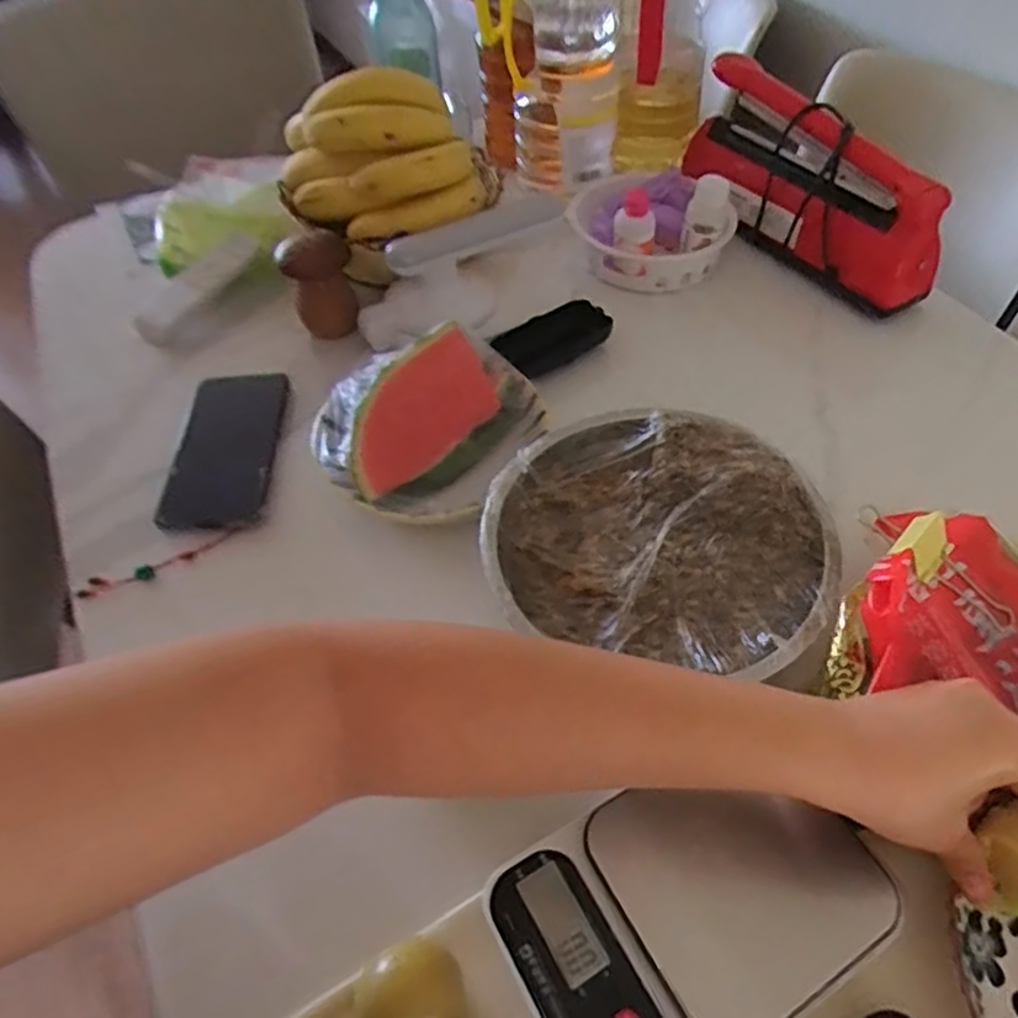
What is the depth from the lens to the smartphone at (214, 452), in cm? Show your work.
Edges: (240, 375), (205, 531)
True size across the view ≈ 13.0 cm
Apparent size = √((240 - 205)² + (531 - 375)²) = 160 px
Focal length ≈ 740 px
Distance from the camera = focal length · true size / apparent size = 740 · 13.0 / 160 = 60.1 cm
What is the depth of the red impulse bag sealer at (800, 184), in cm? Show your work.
Edges: (702, 122), (938, 268)
True size across the view ≈ 27.2 cm
Apparent size = √((938 - 702)² + (268 - 122)²) = 278 px
Distance from the camera = focal length · true size / apparent size = 740 · 27.2 / 278 = 72.4 cm
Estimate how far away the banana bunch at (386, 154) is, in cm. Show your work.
Edges: (281, 185), (488, 185)
True size across the view ≈ 19.3 cm
Apparent size = 488 - 281 = 207 px
Distance from the camera = focal length · true size / apparent size = 740 · 19.3 / 207 = 69.0 cm
